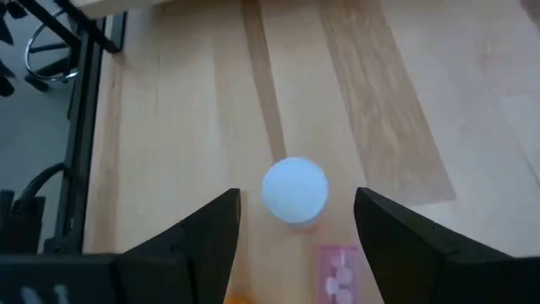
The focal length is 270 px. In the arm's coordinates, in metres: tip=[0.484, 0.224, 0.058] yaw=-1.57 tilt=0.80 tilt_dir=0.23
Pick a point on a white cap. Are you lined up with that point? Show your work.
White cap: at (294, 190)
Where the gripper would land if it went straight down: (300, 200)
Gap right in the picture ≈ -0.001 m
Gap up in the picture ≈ 0.002 m
Picture right, in the arm's axes = (cos(yaw), sin(yaw)) = (cos(-1.57), sin(-1.57)) = (0.001, -1.000)
Picture up, in the arm's axes = (-sin(yaw), cos(yaw)) = (1.000, 0.001)
Move = gap right × picture right + gap up × picture up = -0.001 × (0.001, -1.000) + 0.002 × (1.000, 0.001) = (0.002, 0.001) m
Goal = tip + move = (0.484, 0.224) + (0.002, 0.001) = (0.486, 0.225) m
Distance to move = √(0.002² + 0.001²) = 0.002 m
Lined up (within 0.02 m)? 0.002 < 0.02, so yes
